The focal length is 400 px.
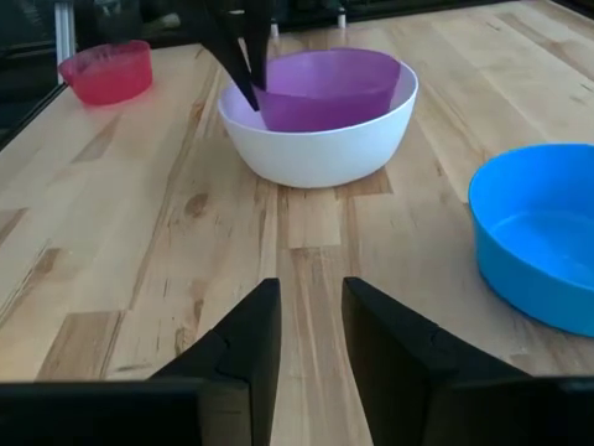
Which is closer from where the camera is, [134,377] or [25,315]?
[134,377]

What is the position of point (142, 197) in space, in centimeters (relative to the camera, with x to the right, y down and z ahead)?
(-13.4, -2.2, 34.2)

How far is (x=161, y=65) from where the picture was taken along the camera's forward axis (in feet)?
2.010

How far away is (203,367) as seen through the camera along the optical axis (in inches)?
2.36

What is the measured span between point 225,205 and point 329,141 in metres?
0.098

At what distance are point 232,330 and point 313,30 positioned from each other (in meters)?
0.684

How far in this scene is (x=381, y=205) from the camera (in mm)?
304

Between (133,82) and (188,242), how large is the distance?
326mm

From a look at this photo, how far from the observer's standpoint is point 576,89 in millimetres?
412

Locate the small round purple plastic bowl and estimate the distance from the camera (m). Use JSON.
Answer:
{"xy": [327, 86], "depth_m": 0.393}

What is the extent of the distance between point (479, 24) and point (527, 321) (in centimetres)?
53.1

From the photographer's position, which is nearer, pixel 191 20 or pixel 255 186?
pixel 191 20

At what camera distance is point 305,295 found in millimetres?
246

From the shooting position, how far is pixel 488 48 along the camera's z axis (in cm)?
51.9

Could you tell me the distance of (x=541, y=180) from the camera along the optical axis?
264 mm

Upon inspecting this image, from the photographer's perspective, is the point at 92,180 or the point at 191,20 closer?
the point at 191,20

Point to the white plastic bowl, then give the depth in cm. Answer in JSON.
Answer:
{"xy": [322, 141], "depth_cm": 28.5}

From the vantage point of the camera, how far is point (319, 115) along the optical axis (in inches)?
11.81

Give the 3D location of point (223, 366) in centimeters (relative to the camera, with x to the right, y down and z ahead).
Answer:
(-1.1, 2.2, 6.1)
